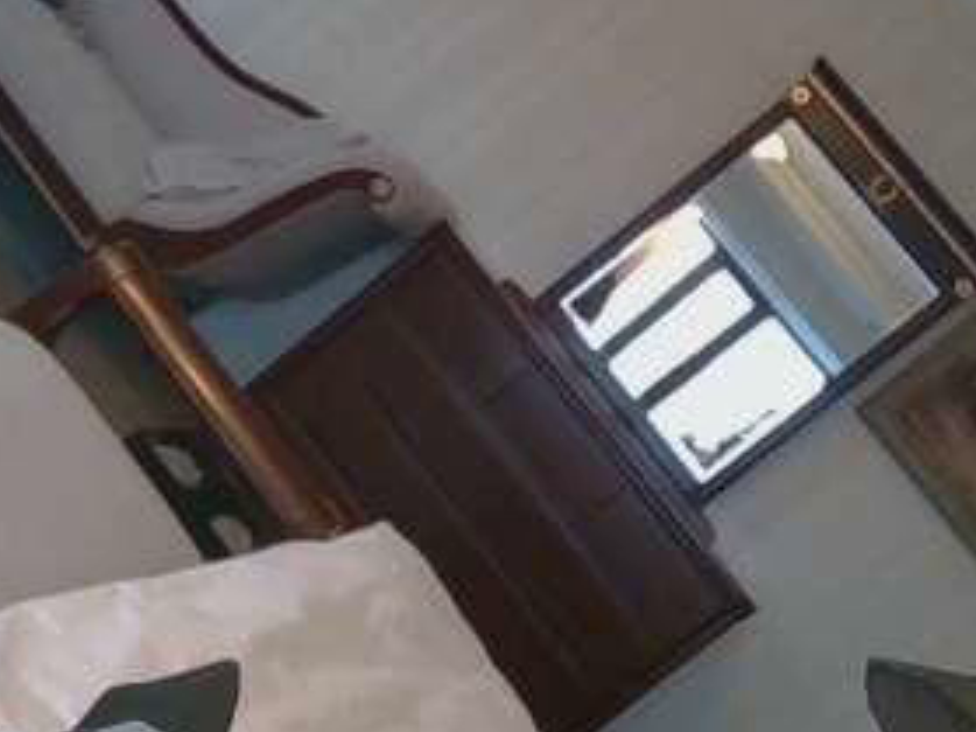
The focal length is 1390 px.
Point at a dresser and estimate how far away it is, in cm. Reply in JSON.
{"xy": [432, 397], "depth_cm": 326.5}
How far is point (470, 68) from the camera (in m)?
3.73
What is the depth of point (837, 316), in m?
3.58
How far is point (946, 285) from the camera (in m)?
3.54
